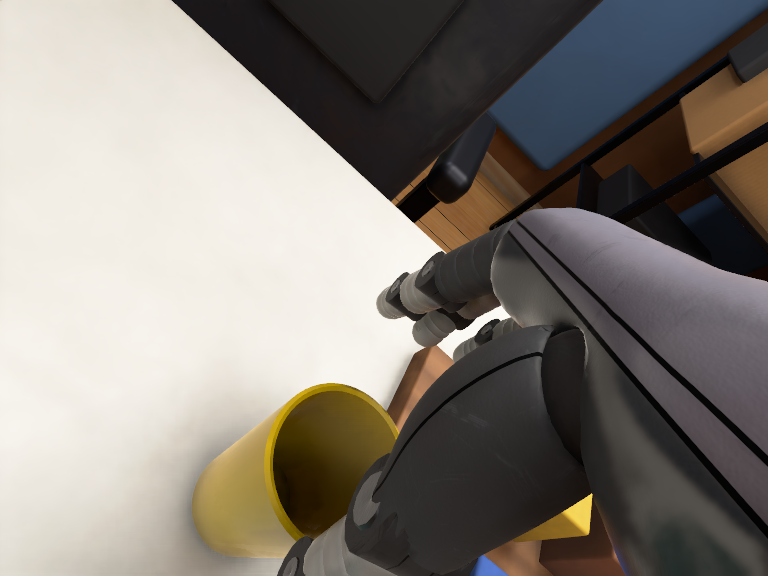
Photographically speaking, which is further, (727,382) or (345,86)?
(345,86)

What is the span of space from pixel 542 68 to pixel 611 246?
6.153 ft

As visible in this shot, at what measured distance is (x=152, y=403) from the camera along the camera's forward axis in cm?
22.0

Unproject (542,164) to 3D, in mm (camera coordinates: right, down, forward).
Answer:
(636, -495, 1938)

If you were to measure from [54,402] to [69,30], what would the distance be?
22.1 cm

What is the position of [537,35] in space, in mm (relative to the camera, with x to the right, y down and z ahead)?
(120, -198, 379)

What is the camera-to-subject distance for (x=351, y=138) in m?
0.49

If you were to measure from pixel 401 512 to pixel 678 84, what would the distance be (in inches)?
83.01

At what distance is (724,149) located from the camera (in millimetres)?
1099

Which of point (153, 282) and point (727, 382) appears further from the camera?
point (153, 282)

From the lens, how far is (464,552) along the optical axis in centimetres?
8.5

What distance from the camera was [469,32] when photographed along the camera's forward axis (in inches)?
15.34

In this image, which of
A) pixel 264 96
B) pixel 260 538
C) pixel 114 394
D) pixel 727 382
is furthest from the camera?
pixel 264 96

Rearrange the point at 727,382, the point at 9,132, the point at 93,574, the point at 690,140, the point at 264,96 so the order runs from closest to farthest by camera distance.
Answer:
the point at 727,382 → the point at 93,574 → the point at 9,132 → the point at 264,96 → the point at 690,140

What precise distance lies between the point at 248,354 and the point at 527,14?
1.061 feet

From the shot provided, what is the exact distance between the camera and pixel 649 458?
2.09 inches

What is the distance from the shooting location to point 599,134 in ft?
6.37

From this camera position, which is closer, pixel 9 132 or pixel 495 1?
pixel 9 132

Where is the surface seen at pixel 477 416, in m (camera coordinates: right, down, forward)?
(0.015, 0.020, 0.077)

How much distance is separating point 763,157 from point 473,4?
3.727 ft

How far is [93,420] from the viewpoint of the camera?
0.668 ft

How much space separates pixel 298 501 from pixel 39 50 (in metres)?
0.28

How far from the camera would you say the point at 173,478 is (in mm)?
212
